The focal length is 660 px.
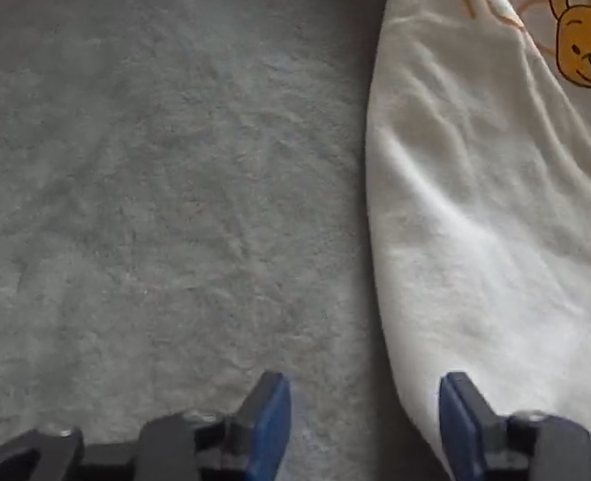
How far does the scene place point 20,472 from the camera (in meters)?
0.09

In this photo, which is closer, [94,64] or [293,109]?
[94,64]

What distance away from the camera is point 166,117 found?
8.38 inches

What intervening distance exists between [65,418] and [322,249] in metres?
0.10

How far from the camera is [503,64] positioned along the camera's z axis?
26.3 centimetres

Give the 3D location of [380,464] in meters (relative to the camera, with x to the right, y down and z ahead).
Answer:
(0.024, 0.066, 0.186)

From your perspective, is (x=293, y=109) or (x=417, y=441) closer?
(x=417, y=441)

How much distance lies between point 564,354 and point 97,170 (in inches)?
6.32

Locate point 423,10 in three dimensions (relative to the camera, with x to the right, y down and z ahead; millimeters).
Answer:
(54, -100, 272)

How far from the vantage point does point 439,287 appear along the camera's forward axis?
0.20 metres

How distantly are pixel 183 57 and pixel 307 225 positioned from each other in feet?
0.25

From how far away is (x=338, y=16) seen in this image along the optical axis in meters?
0.29

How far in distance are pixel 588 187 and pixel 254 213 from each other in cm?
14.2

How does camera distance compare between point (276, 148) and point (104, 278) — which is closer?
point (104, 278)

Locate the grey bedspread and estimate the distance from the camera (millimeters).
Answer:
(18,104), 186 millimeters

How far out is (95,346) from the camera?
6.40 inches

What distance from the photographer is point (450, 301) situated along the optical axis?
0.666ft

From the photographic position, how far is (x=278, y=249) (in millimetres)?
208
